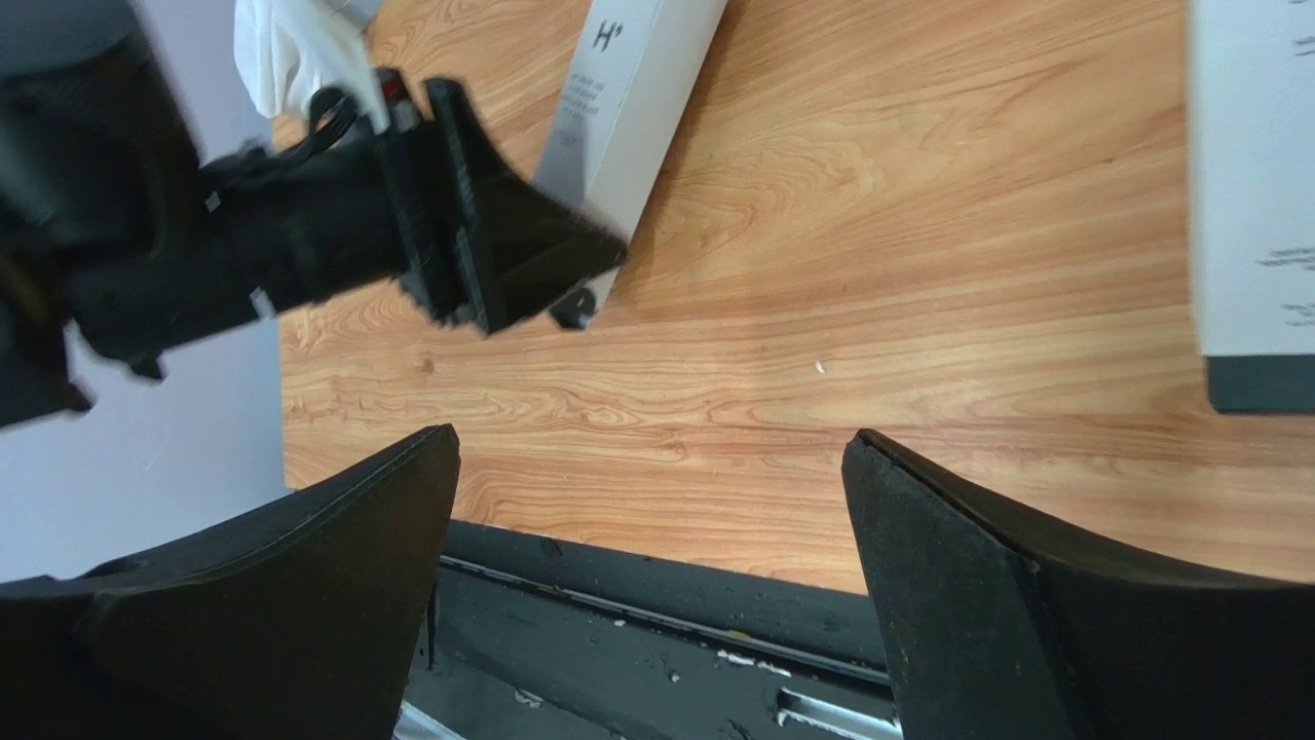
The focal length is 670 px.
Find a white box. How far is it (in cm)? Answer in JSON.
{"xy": [645, 37], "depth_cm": 28.3}
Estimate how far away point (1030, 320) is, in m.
0.225
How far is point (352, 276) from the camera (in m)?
0.257
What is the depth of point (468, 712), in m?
0.469
